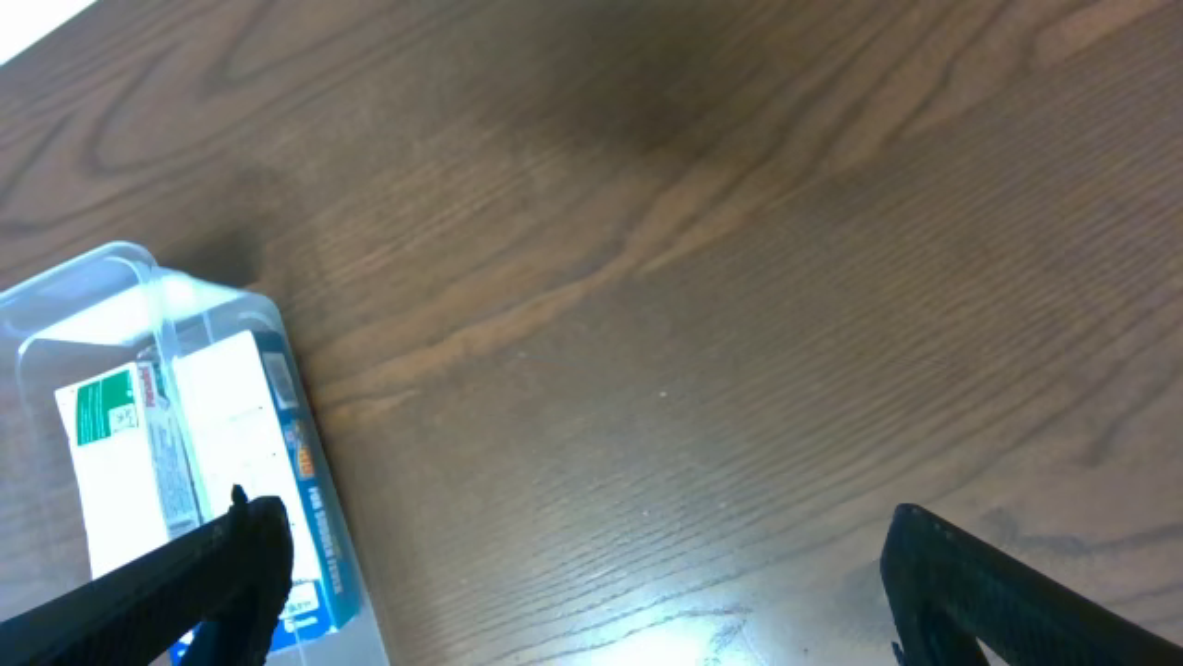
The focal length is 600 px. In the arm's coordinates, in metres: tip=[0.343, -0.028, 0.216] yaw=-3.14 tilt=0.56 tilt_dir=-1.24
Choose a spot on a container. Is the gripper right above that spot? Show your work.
Container: pixel (108, 308)
Going straight down, the gripper lands at: (672, 439)
Offset right in the image ≈ -0.295 m
Offset up in the image ≈ 0.066 m
Image right, in the arm's axes = (cos(yaw), sin(yaw)) = (cos(-3.14), sin(-3.14)) = (-1.000, -0.002)
Image up, in the arm's axes = (-sin(yaw), cos(yaw)) = (0.002, -1.000)
Move = offset right · image right + offset up · image up = -0.295 · (-1.000, -0.002) + 0.066 · (0.002, -1.000) = (0.295, -0.065) m
Goal = tip + move = (0.343, -0.028) + (0.295, -0.065) = (0.638, -0.093) m
Distance to move = √(0.295² + (-0.065)²) = 0.302 m
Lined up (within 0.02 m)? 0.302 ≥ 0.02, so no
